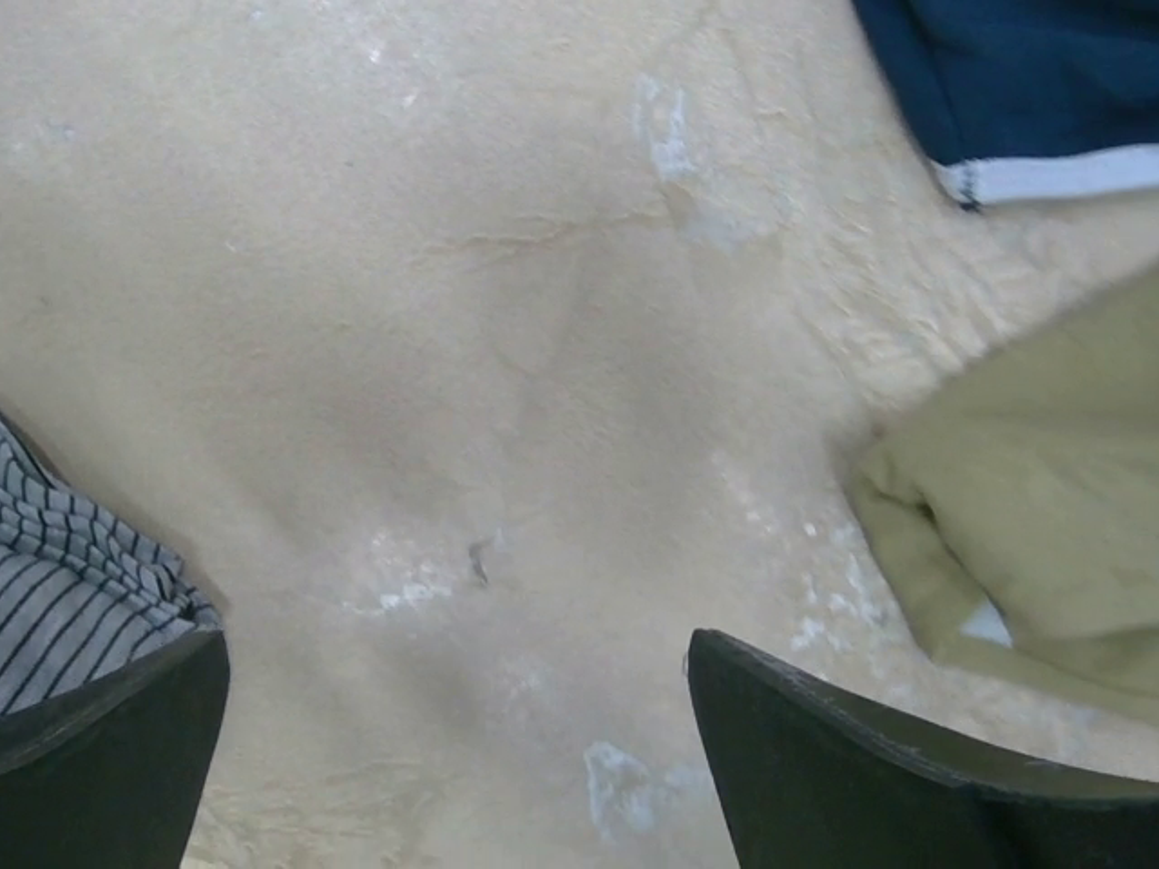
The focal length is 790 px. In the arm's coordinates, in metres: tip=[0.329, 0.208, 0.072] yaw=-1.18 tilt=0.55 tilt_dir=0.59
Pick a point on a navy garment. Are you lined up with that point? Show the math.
Navy garment: at (1058, 91)
Where the gripper would land: (484, 533)
Error right in the picture ≈ 0.122 m
Error up in the picture ≈ 0.105 m
Picture right, in the arm's axes = (cos(yaw), sin(yaw)) = (cos(-1.18), sin(-1.18)) = (0.381, -0.925)
Picture up, in the arm's axes = (-sin(yaw), cos(yaw)) = (0.925, 0.381)
Move = error right × picture right + error up × picture up = 0.122 × (0.381, -0.925) + 0.105 × (0.925, 0.381) = (0.144, -0.073) m
New position = tip + move = (0.329, 0.208) + (0.144, -0.073) = (0.473, 0.135) m
Distance to move = √(0.144² + (-0.073)²) = 0.161 m
Lined up (within 0.02 m)? 0.161 ≥ 0.02, so no
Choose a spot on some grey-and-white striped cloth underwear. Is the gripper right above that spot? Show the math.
Grey-and-white striped cloth underwear: at (66, 598)
Where the gripper would land: (484, 533)
Error right in the picture ≈ -0.107 m
Error up in the picture ≈ -0.015 m
Picture right, in the arm's axes = (cos(yaw), sin(yaw)) = (cos(-1.18), sin(-1.18)) = (0.381, -0.925)
Picture up, in the arm's axes = (-sin(yaw), cos(yaw)) = (0.925, 0.381)
Move = error right × picture right + error up × picture up = -0.107 × (0.381, -0.925) + (-0.015) × (0.925, 0.381) = (-0.055, 0.093) m
New position = tip + move = (0.329, 0.208) + (-0.055, 0.093) = (0.274, 0.301) m
Distance to move = √((-0.055)² + 0.093²) = 0.108 m
Lined up (within 0.02 m)? 0.108 ≥ 0.02, so no
